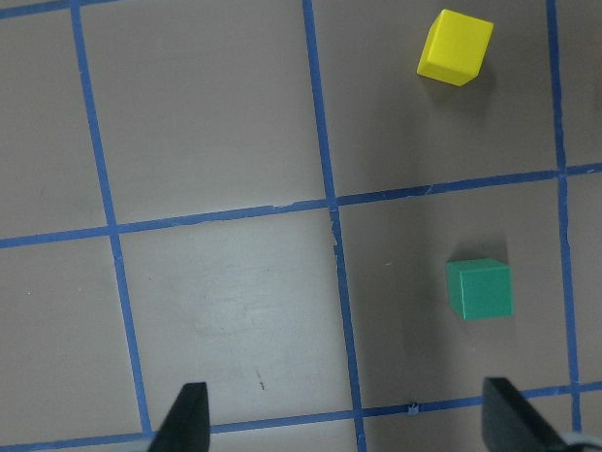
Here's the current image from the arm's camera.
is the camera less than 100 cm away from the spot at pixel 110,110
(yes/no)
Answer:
Yes.
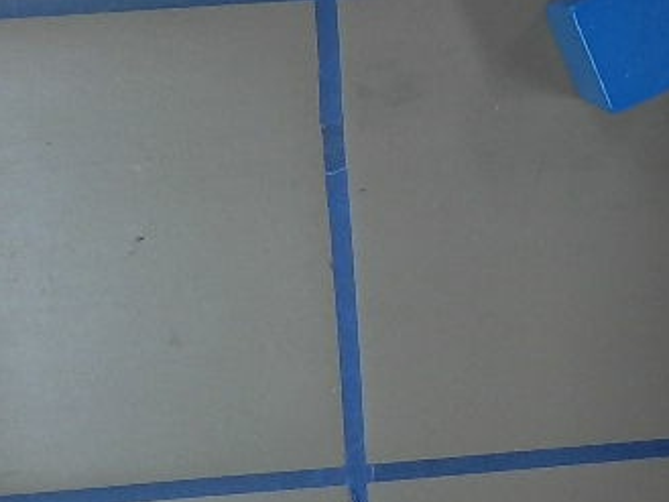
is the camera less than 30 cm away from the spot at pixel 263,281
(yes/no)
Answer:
No.
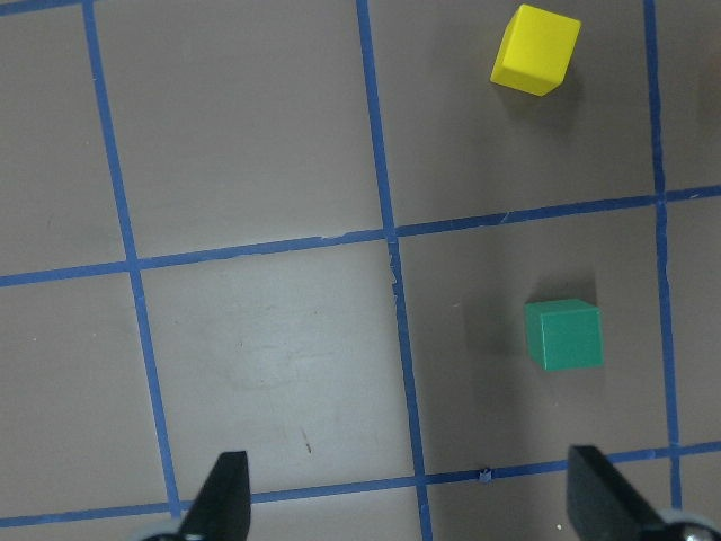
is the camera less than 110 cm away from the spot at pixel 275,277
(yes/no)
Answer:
Yes.
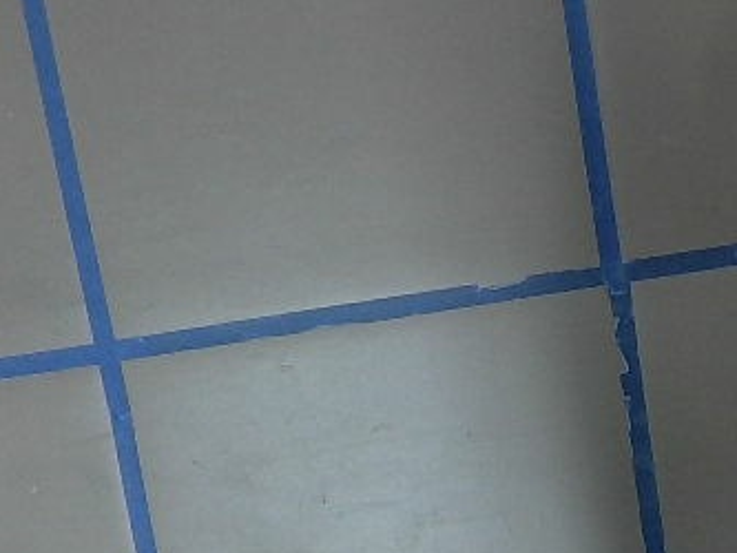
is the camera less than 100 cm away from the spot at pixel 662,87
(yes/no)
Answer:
Yes.
